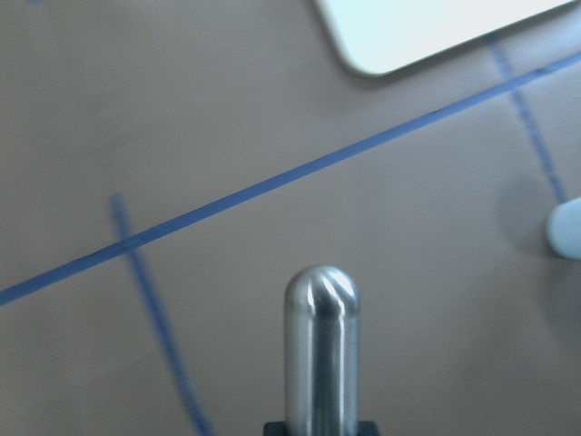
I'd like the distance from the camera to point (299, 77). 345 millimetres
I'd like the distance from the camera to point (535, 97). 400 millimetres
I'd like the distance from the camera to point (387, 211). 354 millimetres
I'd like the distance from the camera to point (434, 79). 371 millimetres
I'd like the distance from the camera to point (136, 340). 300 millimetres
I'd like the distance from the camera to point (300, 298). 144 millimetres
